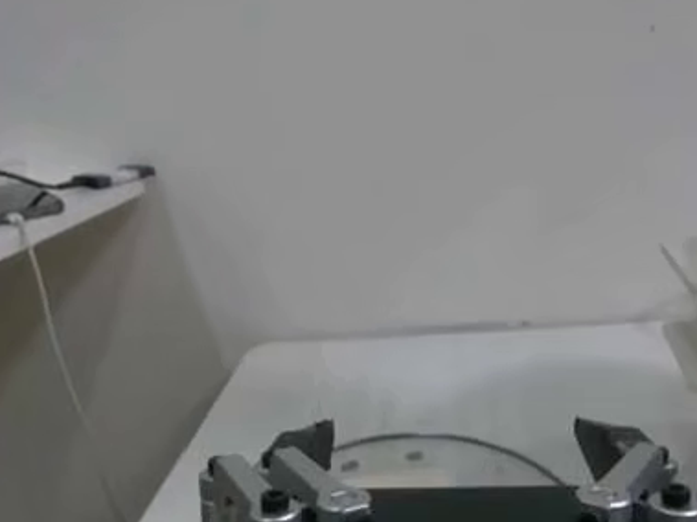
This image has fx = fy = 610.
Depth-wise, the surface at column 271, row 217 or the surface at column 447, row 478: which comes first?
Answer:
surface at column 447, row 478
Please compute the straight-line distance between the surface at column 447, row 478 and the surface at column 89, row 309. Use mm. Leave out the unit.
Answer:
540
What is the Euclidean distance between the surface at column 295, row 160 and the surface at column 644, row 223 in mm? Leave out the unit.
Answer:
399
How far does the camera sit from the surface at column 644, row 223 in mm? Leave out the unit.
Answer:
649
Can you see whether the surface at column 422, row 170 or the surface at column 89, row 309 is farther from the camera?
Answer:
surface at column 89, row 309
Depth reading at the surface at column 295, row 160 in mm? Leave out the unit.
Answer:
700
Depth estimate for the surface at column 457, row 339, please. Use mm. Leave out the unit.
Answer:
702
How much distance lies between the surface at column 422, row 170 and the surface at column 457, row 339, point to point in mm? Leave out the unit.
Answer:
199
